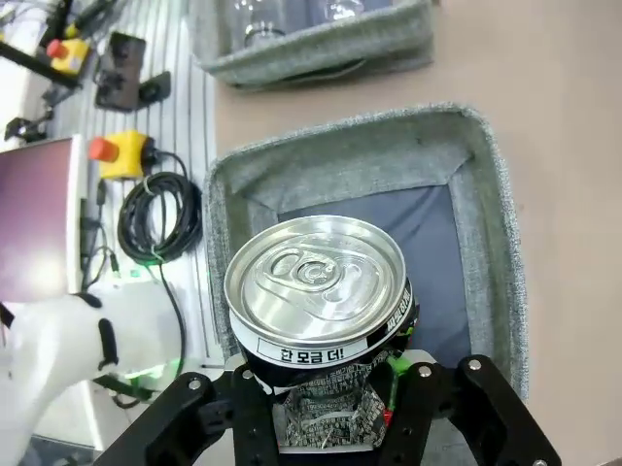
Measure the width of the lid at <318, 281> from the image.
About 57 mm
